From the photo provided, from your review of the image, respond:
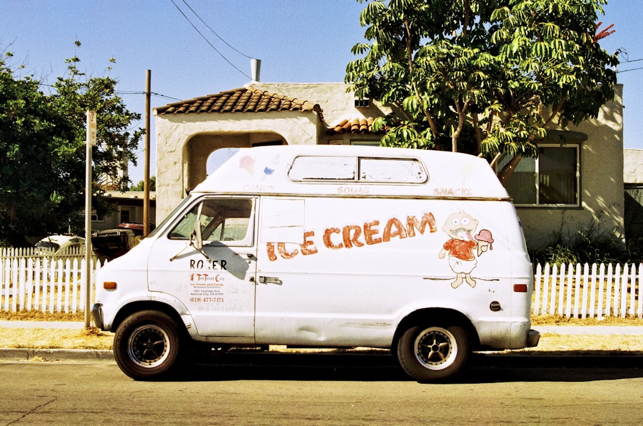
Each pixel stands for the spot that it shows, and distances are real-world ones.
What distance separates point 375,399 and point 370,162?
2.47 metres

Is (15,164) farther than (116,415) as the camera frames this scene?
Yes

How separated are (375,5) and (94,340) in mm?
8069

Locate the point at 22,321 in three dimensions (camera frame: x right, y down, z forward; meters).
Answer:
(-4.86, 1.76, 9.97)

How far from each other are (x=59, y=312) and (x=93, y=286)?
1070 mm

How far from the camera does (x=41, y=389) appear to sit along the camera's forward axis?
20.2 feet

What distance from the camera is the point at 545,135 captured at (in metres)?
12.2

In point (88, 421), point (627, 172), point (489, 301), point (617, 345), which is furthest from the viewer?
point (627, 172)

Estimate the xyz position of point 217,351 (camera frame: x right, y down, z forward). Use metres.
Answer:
(-1.24, 1.64, 7.27)

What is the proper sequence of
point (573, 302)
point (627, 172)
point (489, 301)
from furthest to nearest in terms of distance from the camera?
point (627, 172) → point (573, 302) → point (489, 301)

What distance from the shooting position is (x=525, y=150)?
12180 mm

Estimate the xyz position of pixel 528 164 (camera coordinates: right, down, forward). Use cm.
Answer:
(509, -119, 1512)

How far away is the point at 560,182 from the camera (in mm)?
15141

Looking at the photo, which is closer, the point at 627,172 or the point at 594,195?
the point at 594,195

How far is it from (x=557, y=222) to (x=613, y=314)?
14.8 ft

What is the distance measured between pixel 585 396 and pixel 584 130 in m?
10.3

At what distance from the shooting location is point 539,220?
14922 mm

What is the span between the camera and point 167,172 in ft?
46.9

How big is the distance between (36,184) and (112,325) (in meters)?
9.23

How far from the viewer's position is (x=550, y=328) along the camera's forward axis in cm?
988

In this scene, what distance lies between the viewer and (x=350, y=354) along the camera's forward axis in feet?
25.6

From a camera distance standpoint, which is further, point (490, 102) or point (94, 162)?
point (94, 162)

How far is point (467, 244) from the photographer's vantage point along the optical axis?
647 centimetres
